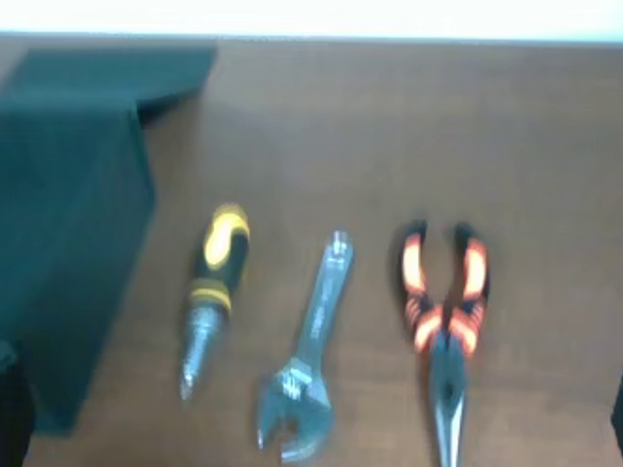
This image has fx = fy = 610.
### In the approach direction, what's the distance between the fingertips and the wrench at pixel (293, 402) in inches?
Around 6.2 in forward.

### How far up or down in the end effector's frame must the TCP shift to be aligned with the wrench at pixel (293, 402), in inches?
It's 6.5 in down in the gripper's frame.

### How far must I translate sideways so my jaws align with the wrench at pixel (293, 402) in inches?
Around 0.6 in to the left.

